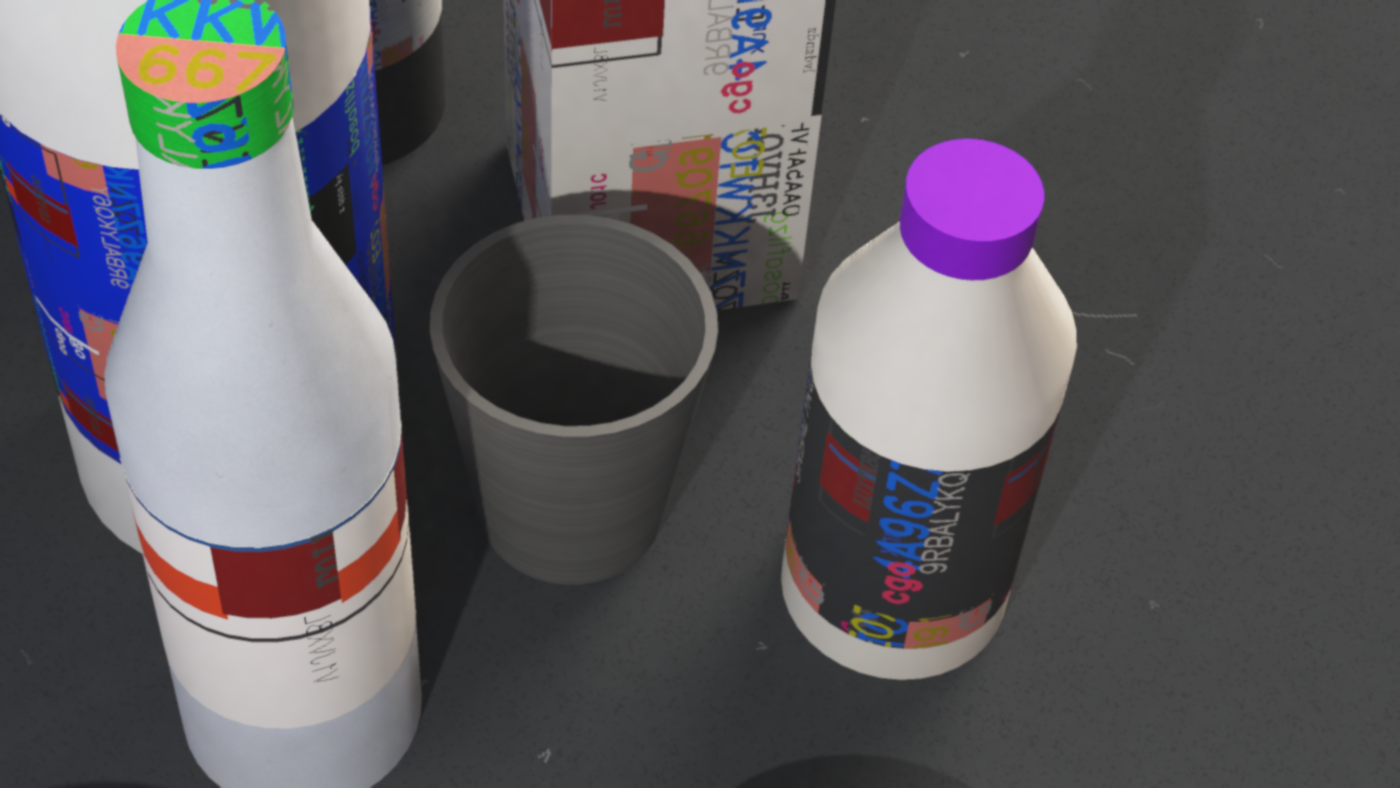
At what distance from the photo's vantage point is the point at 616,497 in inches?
23.77

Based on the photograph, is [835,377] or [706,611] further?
[706,611]

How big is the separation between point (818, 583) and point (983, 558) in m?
0.04

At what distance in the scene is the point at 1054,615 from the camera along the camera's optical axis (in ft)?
2.11

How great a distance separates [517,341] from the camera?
635 millimetres

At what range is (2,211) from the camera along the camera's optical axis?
2.334ft

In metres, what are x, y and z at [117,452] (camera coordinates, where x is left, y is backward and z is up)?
(0.145, -0.605, -0.015)

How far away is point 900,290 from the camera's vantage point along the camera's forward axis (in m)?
0.54

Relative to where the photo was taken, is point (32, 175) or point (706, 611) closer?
point (32, 175)

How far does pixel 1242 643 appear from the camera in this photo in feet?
2.10

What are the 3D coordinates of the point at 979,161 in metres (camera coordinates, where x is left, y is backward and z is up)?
(-0.061, -0.530, 0.051)

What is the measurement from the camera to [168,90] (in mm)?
425

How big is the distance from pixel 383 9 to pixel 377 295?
119mm

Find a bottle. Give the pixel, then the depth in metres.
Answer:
[258, 423], 0.481 metres

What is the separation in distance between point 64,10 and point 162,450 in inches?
3.53

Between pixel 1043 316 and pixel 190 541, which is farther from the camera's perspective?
pixel 1043 316

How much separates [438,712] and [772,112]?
0.18 metres

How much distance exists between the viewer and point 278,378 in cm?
47.7
